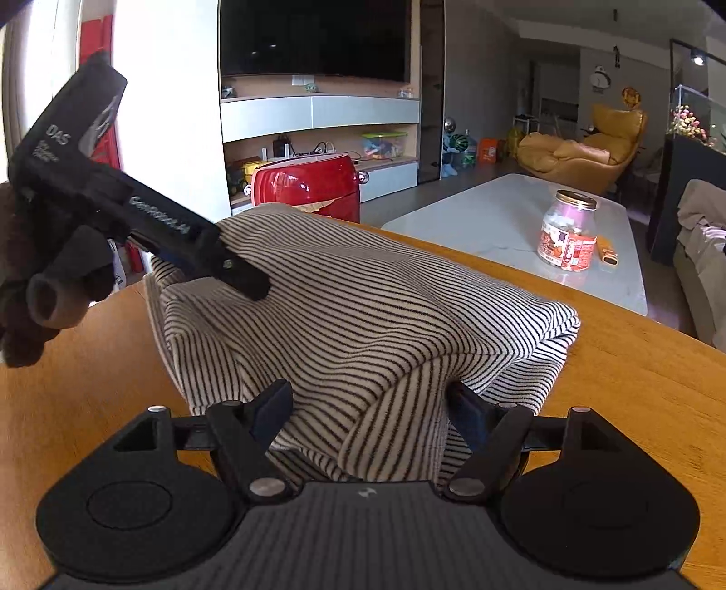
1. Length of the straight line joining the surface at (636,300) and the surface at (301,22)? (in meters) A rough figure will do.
about 2.11 meters
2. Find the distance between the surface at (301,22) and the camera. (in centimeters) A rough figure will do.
about 143 centimeters
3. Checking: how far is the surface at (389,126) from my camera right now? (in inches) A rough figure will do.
about 99 inches
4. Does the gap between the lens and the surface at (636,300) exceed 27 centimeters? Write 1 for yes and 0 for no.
1
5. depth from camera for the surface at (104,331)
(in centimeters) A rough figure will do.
about 24 centimeters
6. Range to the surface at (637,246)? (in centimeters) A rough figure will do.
about 187 centimeters
